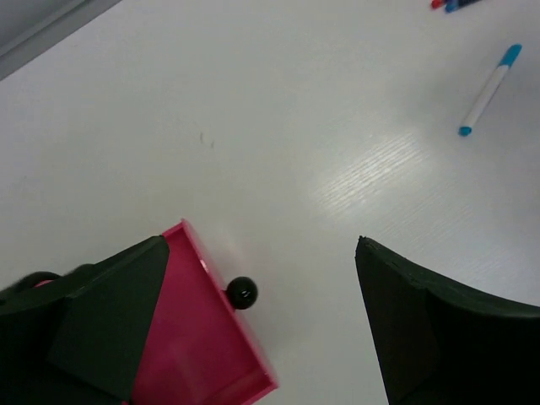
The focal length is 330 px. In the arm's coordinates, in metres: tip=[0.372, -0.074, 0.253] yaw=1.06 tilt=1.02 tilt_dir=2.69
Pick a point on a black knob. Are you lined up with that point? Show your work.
Black knob: at (242, 293)
Going straight down, the gripper lands at: (287, 248)
Offset right in the picture ≈ -0.037 m
Offset up in the picture ≈ -0.041 m
Picture right, in the arm's axes = (cos(yaw), sin(yaw)) = (cos(1.06), sin(1.06)) = (0.489, 0.872)
Picture up, in the arm's axes = (-sin(yaw), cos(yaw)) = (-0.872, 0.489)
Move = offset right × picture right + offset up × picture up = -0.037 × (0.489, 0.872) + (-0.041) × (-0.872, 0.489) = (0.018, -0.052) m
Goal = tip + move = (0.372, -0.074) + (0.018, -0.052) = (0.390, -0.126) m
Length of the move = √(0.018² + (-0.052)²) = 0.055 m
Lined up (within 0.02 m)? 0.055 ≥ 0.02, so no
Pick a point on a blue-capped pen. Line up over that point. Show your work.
Blue-capped pen: at (510, 55)
Going straight down, the gripper lands at: (287, 248)
Offset right in the picture ≈ 0.268 m
Offset up in the picture ≈ 0.220 m
Picture right, in the arm's axes = (cos(yaw), sin(yaw)) = (cos(1.06), sin(1.06)) = (0.489, 0.872)
Picture up, in the arm's axes = (-sin(yaw), cos(yaw)) = (-0.872, 0.489)
Move = offset right × picture right + offset up × picture up = 0.268 × (0.489, 0.872) + 0.220 × (-0.872, 0.489) = (-0.061, 0.341) m
Goal = tip + move = (0.372, -0.074) + (-0.061, 0.341) = (0.311, 0.267) m
Length of the move = √((-0.061)² + 0.341²) = 0.346 m
Lined up already (within 0.02 m)? 0.346 ≥ 0.02, so no
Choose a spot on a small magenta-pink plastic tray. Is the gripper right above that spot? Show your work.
Small magenta-pink plastic tray: at (203, 359)
Going straight down, the gripper lands at: (287, 248)
Offset right in the picture ≈ -0.078 m
Offset up in the picture ≈ -0.104 m
Picture right, in the arm's axes = (cos(yaw), sin(yaw)) = (cos(1.06), sin(1.06)) = (0.489, 0.872)
Picture up, in the arm's axes = (-sin(yaw), cos(yaw)) = (-0.872, 0.489)
Move = offset right × picture right + offset up × picture up = -0.078 × (0.489, 0.872) + (-0.104) × (-0.872, 0.489) = (0.053, -0.119) m
Goal = tip + move = (0.372, -0.074) + (0.053, -0.119) = (0.425, -0.193) m
Length of the move = √(0.053² + (-0.119)²) = 0.130 m
Lined up (within 0.02 m)? 0.130 ≥ 0.02, so no
